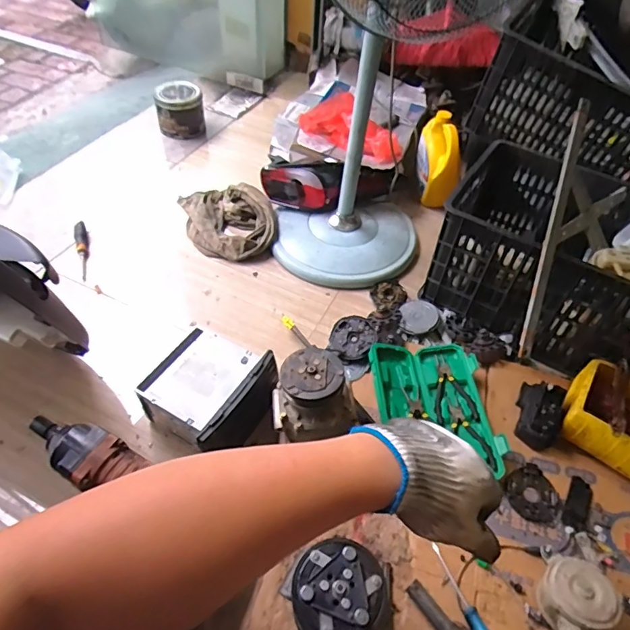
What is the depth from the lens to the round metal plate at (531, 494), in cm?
84.7
